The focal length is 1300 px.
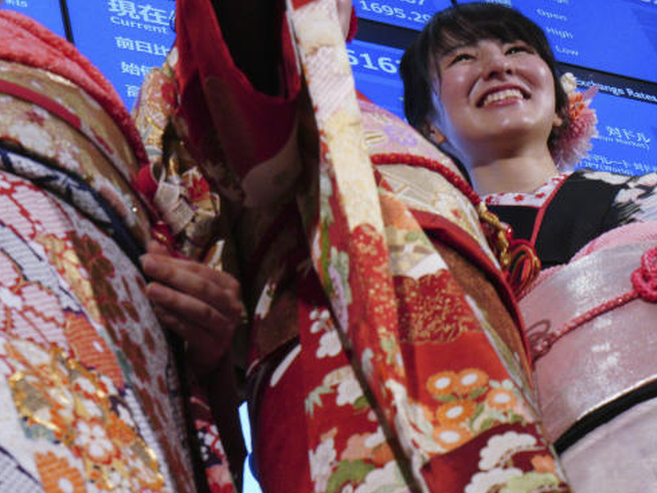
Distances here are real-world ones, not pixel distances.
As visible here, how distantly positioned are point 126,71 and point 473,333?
146 cm

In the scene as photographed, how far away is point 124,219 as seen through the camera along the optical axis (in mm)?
1043

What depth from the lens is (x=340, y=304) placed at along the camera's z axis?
3.34 feet

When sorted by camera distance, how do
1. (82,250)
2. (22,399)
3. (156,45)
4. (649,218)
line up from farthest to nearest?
(156,45) > (649,218) > (82,250) > (22,399)

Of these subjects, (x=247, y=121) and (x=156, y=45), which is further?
(x=156, y=45)

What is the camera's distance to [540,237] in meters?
1.63

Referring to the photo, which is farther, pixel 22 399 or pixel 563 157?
pixel 563 157

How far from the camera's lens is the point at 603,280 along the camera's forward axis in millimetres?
1296

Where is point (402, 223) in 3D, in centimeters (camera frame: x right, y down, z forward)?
(6, -2, 106)

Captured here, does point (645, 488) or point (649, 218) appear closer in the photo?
point (645, 488)

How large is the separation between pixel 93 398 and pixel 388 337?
0.75ft

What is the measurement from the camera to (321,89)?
3.38ft

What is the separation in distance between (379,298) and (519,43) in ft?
3.57

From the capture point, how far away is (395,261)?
1.04 m

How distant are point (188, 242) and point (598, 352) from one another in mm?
396

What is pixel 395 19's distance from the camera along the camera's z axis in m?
2.98

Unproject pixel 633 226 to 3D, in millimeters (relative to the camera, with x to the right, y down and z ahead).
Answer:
(321, -22, 1408)

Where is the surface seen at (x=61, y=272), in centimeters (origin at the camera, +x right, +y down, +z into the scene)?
(-19, 2, 91)

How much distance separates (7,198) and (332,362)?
29 cm

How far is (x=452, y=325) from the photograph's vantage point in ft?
3.27

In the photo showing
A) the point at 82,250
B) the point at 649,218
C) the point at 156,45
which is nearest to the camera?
the point at 82,250

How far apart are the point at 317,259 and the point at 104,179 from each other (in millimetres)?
182

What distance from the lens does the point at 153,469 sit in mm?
874
